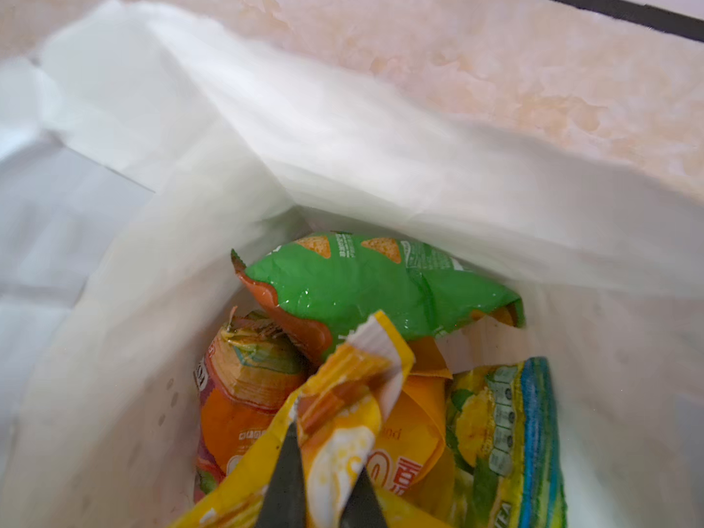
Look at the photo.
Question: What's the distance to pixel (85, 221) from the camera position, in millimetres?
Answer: Its depth is about 76 mm.

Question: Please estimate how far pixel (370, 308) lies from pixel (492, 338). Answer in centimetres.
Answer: About 6.1 cm, straight-line.

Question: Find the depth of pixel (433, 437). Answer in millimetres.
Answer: It's roughly 153 mm from the lens.

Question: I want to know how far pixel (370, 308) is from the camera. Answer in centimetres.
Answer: Somewhere near 15.2 cm.

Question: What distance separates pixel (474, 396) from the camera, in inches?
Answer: 6.6 in, roughly.

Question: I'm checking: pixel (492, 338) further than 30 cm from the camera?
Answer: no

